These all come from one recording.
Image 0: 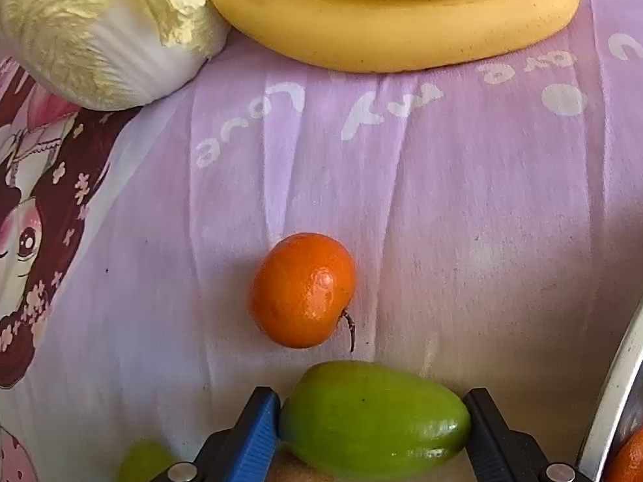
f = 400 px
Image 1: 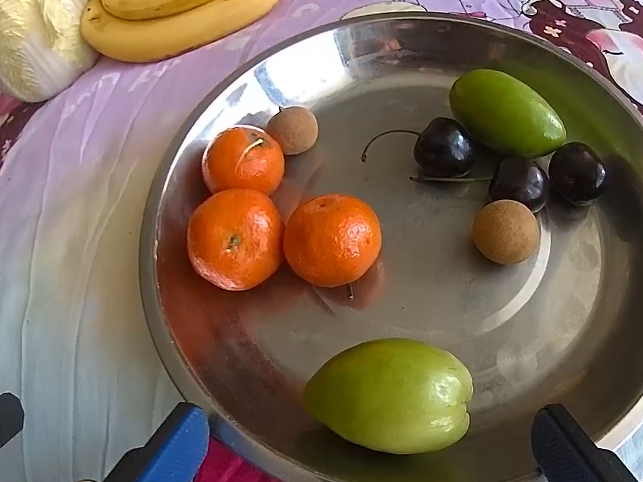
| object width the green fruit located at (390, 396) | 1.4 inches |
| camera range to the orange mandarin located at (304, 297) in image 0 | 4.4 inches |
